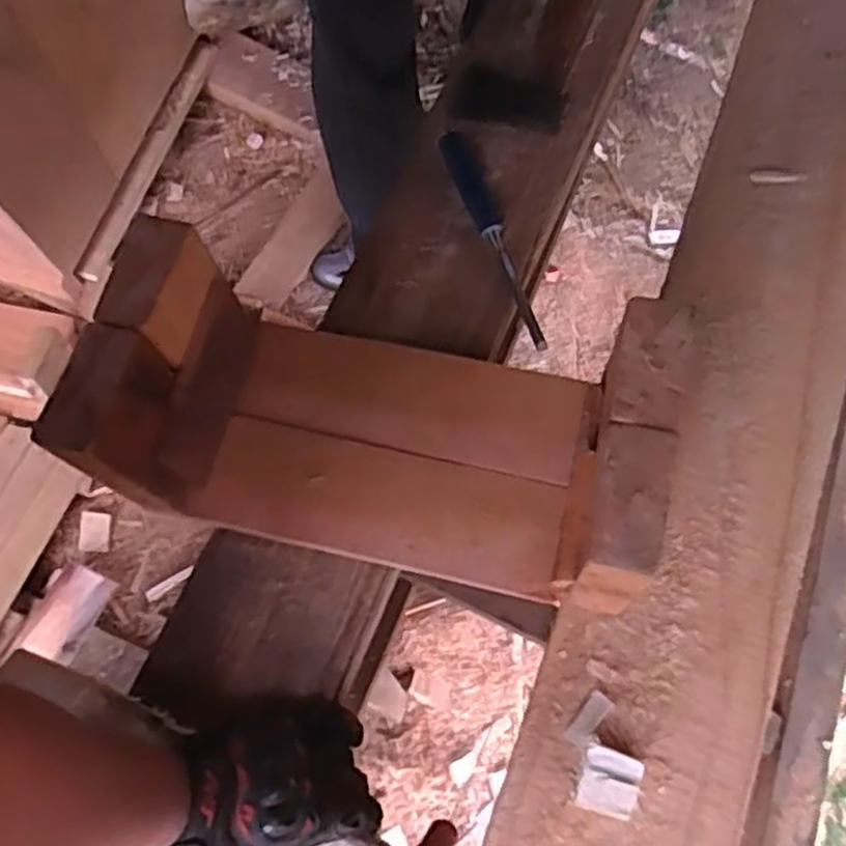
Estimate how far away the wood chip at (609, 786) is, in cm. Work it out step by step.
Edges: (618, 751), (601, 814)
Physical size: about 4.7 cm
Size in the image = sqrt((618 - 601)^2 + (814 - 751)^2) = 65 px
Focal length: about 800 px
Distance = focal length * physical size / size in the image = 800 * 4.7 / 65 = 57.8 cm
